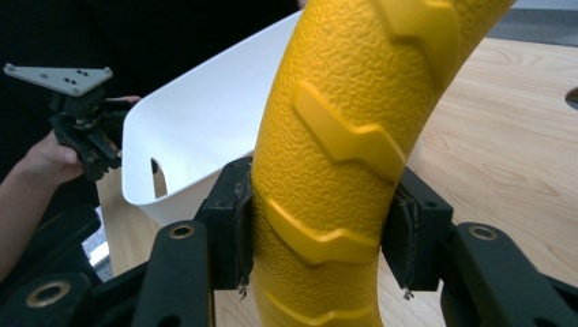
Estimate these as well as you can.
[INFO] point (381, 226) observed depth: 7.8 cm
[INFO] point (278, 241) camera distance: 7.6 cm
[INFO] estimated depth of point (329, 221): 7.1 cm
